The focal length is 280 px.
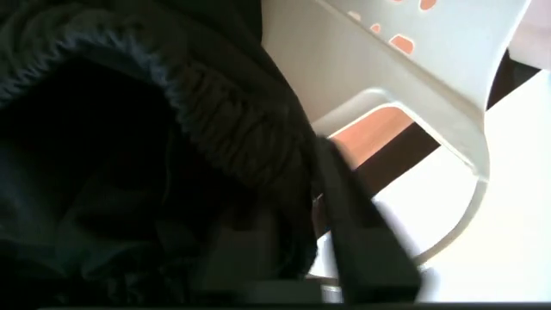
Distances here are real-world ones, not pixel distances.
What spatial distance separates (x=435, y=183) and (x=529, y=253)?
0.590 ft

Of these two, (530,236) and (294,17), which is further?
(530,236)

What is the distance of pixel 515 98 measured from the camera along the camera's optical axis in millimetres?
546

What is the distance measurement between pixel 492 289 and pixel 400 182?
24.3 centimetres

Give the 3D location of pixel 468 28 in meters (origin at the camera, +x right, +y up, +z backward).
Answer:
(0.122, 0.081, -0.175)

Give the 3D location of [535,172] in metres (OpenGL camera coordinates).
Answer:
(0.442, -0.027, -0.470)

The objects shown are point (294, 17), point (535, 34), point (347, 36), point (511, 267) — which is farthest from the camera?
point (535, 34)

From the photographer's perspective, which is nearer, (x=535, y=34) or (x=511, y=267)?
(x=511, y=267)

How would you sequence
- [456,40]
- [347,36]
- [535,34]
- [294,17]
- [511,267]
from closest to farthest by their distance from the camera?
[456,40]
[347,36]
[294,17]
[511,267]
[535,34]

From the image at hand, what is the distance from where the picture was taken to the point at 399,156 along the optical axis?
636mm

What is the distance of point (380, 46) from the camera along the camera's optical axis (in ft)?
0.70

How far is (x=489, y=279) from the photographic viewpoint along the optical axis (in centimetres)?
44.4

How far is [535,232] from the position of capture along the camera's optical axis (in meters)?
0.43

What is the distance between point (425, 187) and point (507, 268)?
0.19 meters

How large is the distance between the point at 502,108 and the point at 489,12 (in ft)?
1.66

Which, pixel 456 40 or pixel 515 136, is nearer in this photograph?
pixel 456 40

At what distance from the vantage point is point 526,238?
439 millimetres

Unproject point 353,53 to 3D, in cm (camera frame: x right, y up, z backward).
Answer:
(6.3, 8.2, -22.3)

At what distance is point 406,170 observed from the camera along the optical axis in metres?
0.61

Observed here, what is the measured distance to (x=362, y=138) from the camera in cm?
64.9

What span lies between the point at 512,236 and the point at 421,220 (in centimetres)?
13.9

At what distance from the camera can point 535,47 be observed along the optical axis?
53.1 centimetres

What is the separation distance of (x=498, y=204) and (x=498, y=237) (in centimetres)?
5.8
